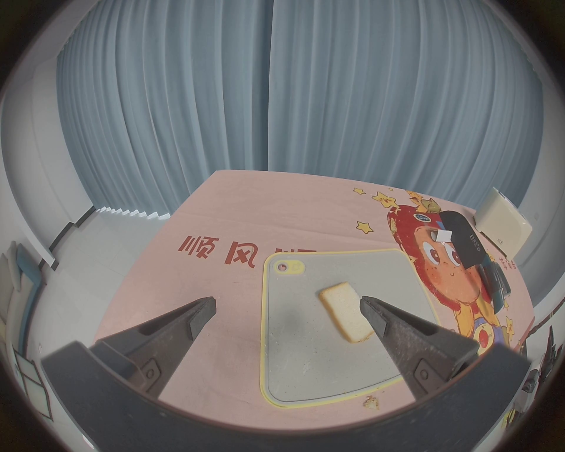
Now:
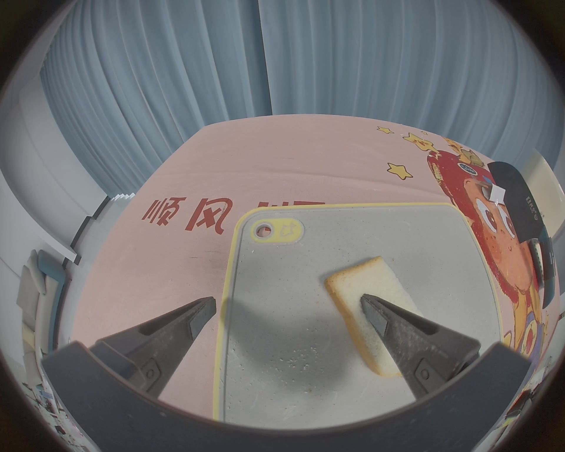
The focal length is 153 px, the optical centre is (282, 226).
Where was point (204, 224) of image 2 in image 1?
[239, 260]
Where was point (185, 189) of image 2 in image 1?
[215, 231]
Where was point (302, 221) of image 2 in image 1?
[304, 262]
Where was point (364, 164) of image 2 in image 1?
[341, 223]
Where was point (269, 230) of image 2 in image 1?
[285, 267]
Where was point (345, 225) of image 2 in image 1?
[327, 265]
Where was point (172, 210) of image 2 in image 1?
[209, 247]
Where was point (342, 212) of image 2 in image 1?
[326, 256]
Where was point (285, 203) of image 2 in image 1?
[292, 250]
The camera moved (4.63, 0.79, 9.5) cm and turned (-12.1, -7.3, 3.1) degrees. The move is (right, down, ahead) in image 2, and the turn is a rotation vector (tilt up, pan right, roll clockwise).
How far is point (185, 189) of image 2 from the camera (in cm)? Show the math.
Match in image 1: (215, 231)
Lens distortion: too large to triangulate
Depth ≈ 18.9 cm
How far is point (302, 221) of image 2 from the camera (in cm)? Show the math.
Match in image 1: (304, 262)
Lens distortion: small
Without the rotation = (304, 262) rotated by (12.1, 7.3, -3.1) degrees = (325, 228)
Shift in x = 325 - 302 = 23 px
Pixels from centre = 325 - 282 = 43 px
Depth = (focal length · move right - pixels from centre · move ahead) / shift = (153 · 4.63 - 43 · 9.5) / 23 = (708.39 - 408.5) / 23 = 299.89 / 23 = 13.0 cm
